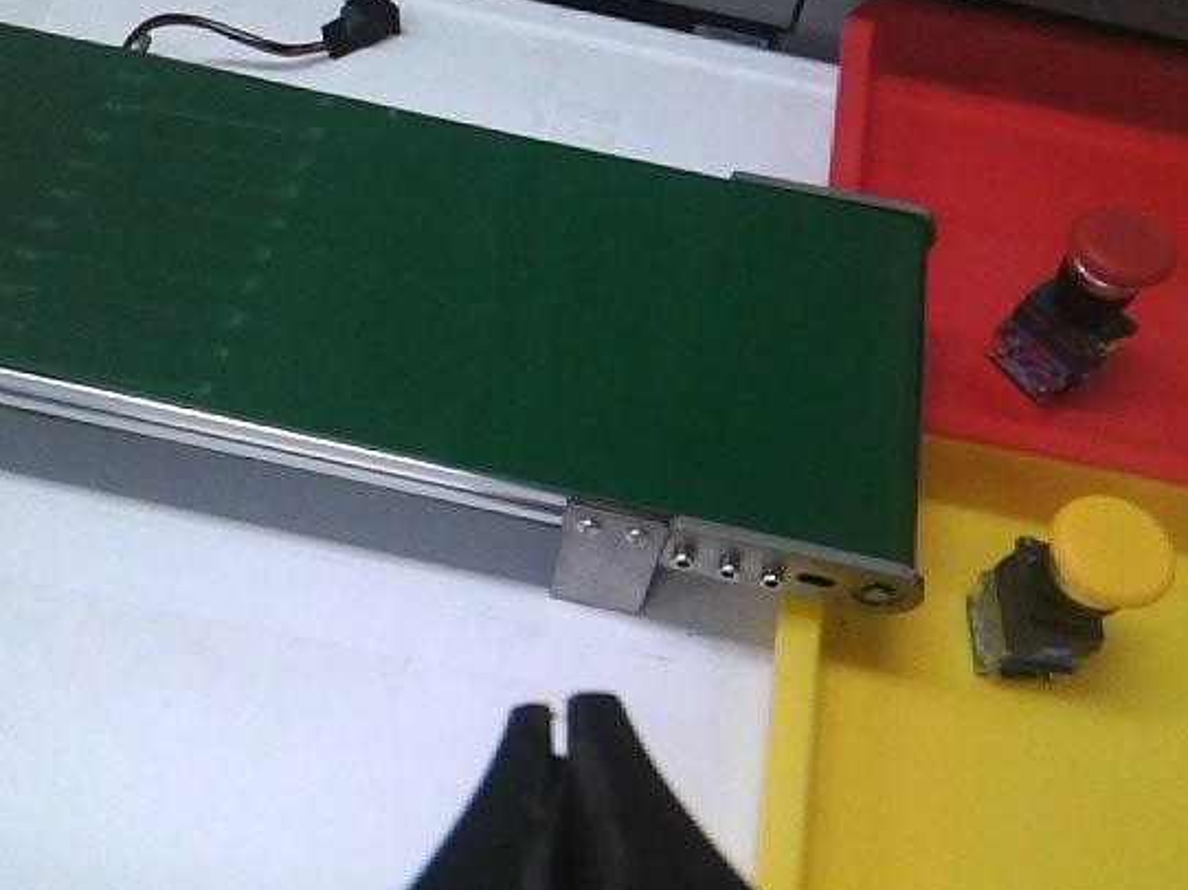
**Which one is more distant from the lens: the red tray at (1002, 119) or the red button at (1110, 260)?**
the red tray

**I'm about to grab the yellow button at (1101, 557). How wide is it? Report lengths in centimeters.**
approximately 3.7 cm

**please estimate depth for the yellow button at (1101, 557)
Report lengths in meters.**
approximately 0.331 m

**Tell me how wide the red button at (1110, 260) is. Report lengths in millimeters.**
approximately 37 mm

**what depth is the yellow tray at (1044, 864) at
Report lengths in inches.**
approximately 14.1 in

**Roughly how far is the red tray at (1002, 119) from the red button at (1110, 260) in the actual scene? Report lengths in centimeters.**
approximately 18.3 cm

